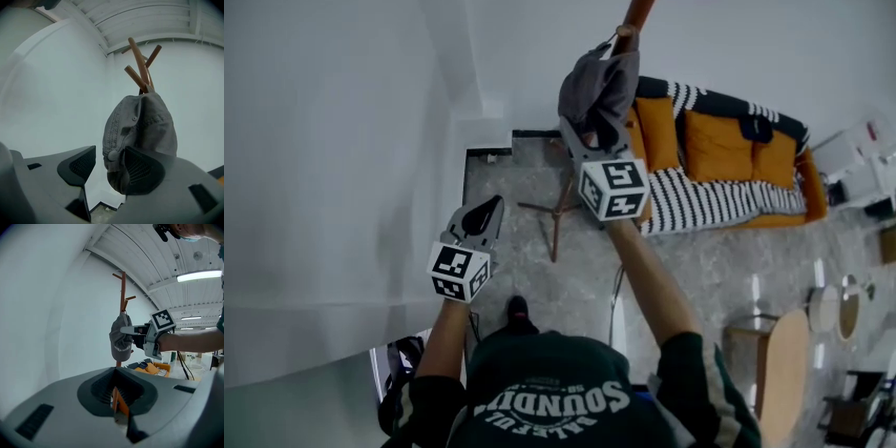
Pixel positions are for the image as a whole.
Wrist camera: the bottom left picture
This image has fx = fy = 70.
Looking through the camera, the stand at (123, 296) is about 40.8 cm away.
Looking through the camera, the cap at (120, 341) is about 30.1 cm away.
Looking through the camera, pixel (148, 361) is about 172.7 cm away.
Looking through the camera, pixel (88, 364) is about 80.8 cm away.
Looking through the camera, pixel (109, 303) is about 101.3 cm away.
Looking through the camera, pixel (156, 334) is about 19.9 cm away.
